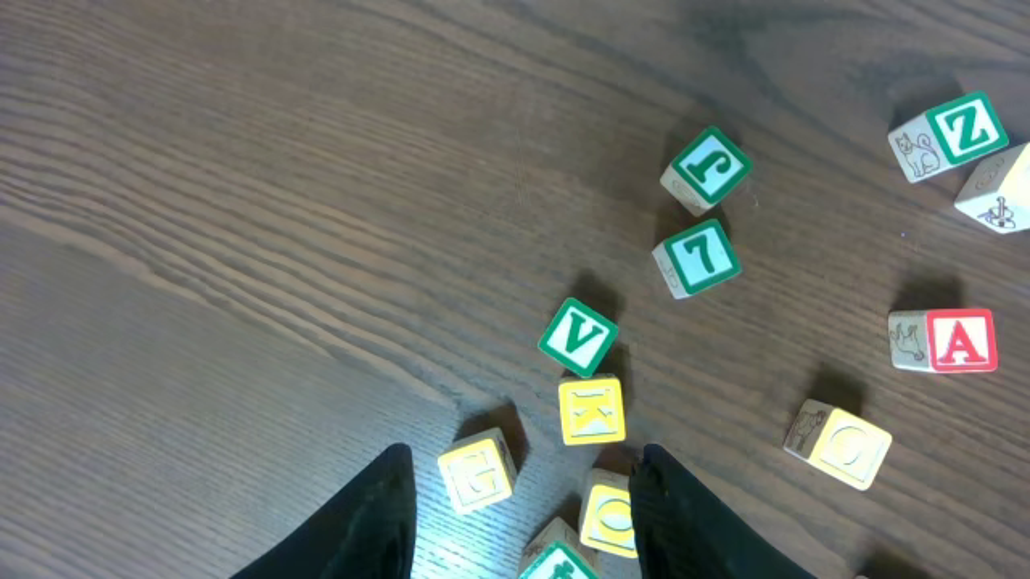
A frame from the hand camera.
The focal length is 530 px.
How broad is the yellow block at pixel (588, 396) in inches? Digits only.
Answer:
1.2
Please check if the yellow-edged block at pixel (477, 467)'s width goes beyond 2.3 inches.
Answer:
No
